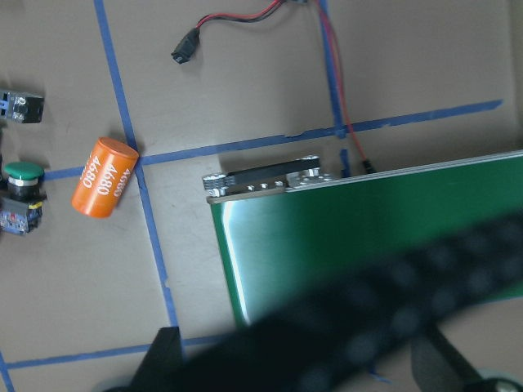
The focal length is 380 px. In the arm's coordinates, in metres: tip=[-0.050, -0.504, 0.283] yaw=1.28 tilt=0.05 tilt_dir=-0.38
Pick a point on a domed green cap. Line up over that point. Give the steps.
Domed green cap: at (20, 171)
Going straight down, the gripper lands at: (278, 217)
Offset right in the image: about -0.287 m
Offset up in the image: about 0.049 m
Image right, in the arm's axes = (cos(yaw), sin(yaw)) = (cos(1.28), sin(1.28)) = (0.287, 0.958)
Image up, in the arm's axes = (-sin(yaw), cos(yaw)) = (-0.958, 0.287)
Move = offset right * image right + offset up * image up = -0.287 * (0.287, 0.958) + 0.049 * (-0.958, 0.287) = (-0.129, -0.261) m
Goal = tip + move = (-0.050, -0.504) + (-0.129, -0.261) = (-0.179, -0.765) m
Length of the move = sqrt((-0.129)^2 + (-0.261)^2) = 0.291 m
Lined up before moving (within 0.02 m)? 0.291 >= 0.02, so no
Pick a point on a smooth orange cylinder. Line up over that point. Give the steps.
Smooth orange cylinder: at (108, 171)
Going straight down, the gripper lands at: (278, 217)
Offset right in the image: about -0.182 m
Offset up in the image: about 0.048 m
Image right, in the arm's axes = (cos(yaw), sin(yaw)) = (cos(1.28), sin(1.28)) = (0.287, 0.958)
Image up, in the arm's axes = (-sin(yaw), cos(yaw)) = (-0.958, 0.287)
Move = offset right * image right + offset up * image up = -0.182 * (0.287, 0.958) + 0.048 * (-0.958, 0.287) = (-0.098, -0.161) m
Goal = tip + move = (-0.050, -0.504) + (-0.098, -0.161) = (-0.148, -0.665) m
Length of the move = sqrt((-0.098)^2 + (-0.161)^2) = 0.188 m
Lined up before moving (within 0.02 m)? 0.188 >= 0.02, so no
